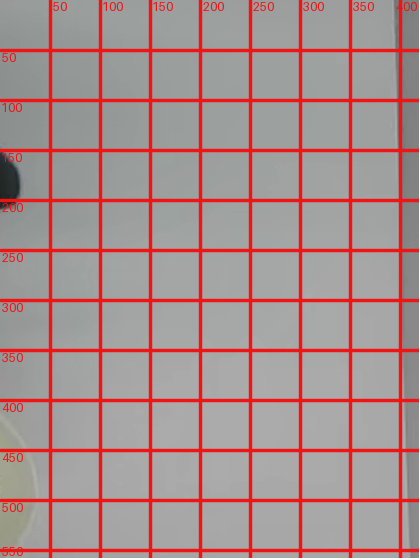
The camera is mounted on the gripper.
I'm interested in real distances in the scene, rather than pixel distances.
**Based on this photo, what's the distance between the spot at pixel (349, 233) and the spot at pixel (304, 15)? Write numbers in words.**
one hundred fifteen millimetres

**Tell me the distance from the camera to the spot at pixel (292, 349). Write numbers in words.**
four hundred thirty-four millimetres

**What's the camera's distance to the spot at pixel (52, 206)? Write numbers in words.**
three hundred sixty-one millimetres

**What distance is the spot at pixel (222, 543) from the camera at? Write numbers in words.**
four hundred millimetres

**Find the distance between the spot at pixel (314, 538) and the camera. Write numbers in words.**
four hundred thirty-four millimetres

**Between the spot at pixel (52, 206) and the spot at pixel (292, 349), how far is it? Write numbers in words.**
one hundred fifty millimetres

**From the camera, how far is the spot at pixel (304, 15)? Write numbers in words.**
four hundred fifty-two millimetres

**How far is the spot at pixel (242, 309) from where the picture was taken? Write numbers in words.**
four hundred seventeen millimetres

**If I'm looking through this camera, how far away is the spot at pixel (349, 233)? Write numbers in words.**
four hundred sixty-two millimetres

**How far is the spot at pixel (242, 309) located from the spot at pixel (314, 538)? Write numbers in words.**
one hundred thirty-two millimetres

